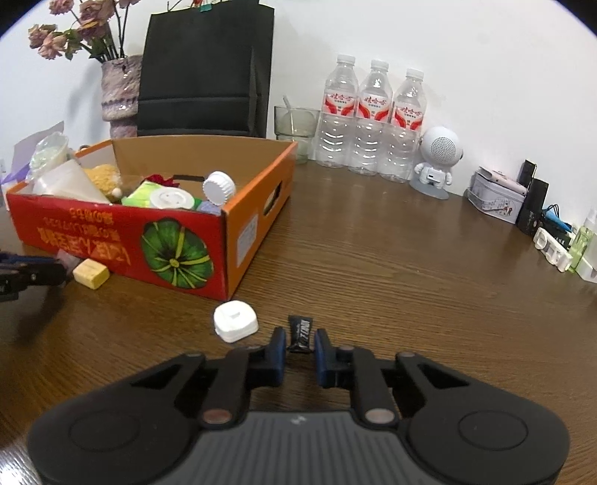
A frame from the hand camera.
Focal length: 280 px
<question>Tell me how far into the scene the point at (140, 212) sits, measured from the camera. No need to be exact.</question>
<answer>approximately 16cm</answer>
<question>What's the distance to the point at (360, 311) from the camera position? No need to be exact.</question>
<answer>approximately 20cm</answer>
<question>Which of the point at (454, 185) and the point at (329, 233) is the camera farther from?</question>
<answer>the point at (454, 185)</answer>
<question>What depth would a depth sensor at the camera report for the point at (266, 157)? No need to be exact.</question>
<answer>approximately 35cm</answer>
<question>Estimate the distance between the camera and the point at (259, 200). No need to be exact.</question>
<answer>approximately 21cm</answer>
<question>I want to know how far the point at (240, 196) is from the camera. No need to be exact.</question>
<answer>approximately 17cm</answer>
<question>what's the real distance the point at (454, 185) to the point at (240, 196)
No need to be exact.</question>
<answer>approximately 52cm</answer>
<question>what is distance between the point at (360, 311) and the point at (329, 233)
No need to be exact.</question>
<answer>approximately 12cm</answer>
